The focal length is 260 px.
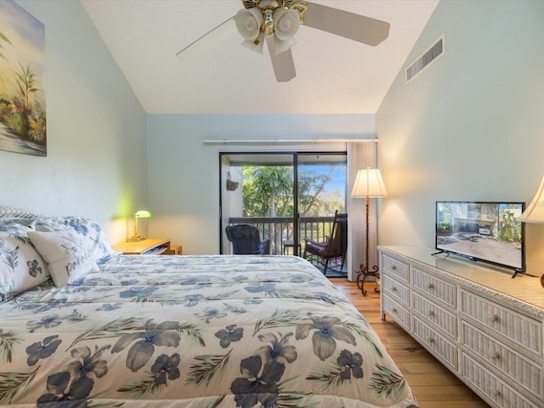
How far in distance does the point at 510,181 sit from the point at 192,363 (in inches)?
86.3

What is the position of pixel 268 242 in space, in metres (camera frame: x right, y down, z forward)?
(-0.07, 0.58, 3.98)

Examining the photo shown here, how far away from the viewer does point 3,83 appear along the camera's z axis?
167 cm

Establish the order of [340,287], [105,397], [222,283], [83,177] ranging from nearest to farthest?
[105,397]
[222,283]
[83,177]
[340,287]

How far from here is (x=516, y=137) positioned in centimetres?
178

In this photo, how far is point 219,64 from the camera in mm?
3098

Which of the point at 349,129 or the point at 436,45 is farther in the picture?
the point at 349,129

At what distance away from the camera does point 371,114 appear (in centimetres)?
392

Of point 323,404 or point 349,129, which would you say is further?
point 349,129

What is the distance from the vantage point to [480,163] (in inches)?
81.5

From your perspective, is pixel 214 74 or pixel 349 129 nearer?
pixel 214 74

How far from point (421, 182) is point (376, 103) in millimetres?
1477

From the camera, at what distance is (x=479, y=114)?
208cm

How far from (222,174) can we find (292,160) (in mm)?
1076

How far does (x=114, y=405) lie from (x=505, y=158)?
8.25 feet

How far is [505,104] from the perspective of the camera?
1.86 meters

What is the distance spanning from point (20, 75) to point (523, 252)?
3.44 meters

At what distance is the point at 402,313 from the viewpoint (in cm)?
224

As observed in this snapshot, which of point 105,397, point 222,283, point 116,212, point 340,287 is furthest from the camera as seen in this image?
point 340,287

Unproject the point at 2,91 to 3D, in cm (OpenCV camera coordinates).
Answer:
(-177, -74, 166)

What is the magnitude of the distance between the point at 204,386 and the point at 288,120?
3.55 m

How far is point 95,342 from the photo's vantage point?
0.89 meters

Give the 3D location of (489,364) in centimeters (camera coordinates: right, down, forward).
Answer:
(114, 84, 143)
